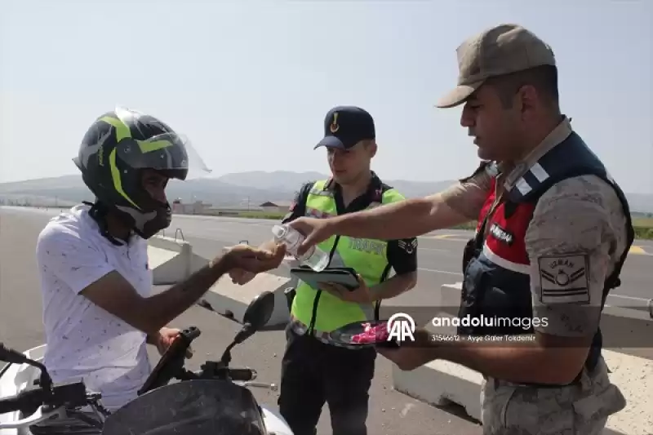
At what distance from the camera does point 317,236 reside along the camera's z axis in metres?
3.49

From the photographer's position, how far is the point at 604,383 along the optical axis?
2.19m

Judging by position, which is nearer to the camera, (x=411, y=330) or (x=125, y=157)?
(x=411, y=330)

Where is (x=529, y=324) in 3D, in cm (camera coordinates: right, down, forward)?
(71, 37, 204)

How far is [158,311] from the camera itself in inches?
94.4

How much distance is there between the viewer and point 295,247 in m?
3.51

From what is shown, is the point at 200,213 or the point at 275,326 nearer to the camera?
the point at 275,326

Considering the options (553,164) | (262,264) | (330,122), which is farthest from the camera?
(330,122)

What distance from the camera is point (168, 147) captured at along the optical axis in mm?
2715

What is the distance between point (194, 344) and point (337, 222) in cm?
460

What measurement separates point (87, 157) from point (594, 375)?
2.34 m

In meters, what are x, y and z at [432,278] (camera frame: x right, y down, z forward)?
(2.43, 1.41, 13.42)

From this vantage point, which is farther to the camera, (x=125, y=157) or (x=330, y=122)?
(x=330, y=122)

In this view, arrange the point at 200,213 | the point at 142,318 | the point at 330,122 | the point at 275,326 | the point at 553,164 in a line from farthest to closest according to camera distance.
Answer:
the point at 200,213
the point at 275,326
the point at 330,122
the point at 142,318
the point at 553,164

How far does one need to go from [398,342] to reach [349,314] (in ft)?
4.83

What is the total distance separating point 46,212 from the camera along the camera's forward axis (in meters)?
68.3

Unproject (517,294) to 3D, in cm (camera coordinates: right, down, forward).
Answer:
(68, 27, 207)

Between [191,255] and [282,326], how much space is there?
4.38 m

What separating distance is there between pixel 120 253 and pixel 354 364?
5.14 feet

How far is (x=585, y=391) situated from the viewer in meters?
2.12

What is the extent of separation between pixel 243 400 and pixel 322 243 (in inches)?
75.0

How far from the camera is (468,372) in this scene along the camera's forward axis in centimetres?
491

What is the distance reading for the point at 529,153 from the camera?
2.16 metres
